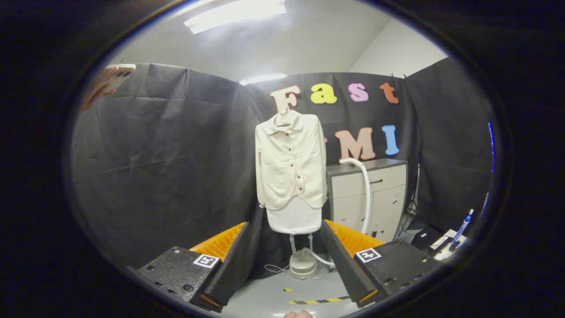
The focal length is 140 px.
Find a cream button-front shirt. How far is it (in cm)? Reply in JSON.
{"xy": [290, 161], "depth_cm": 81.4}
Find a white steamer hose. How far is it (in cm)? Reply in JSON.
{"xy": [368, 192], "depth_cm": 67.7}
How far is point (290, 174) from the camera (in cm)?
80.9
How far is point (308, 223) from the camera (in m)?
0.763
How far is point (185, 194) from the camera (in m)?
0.591
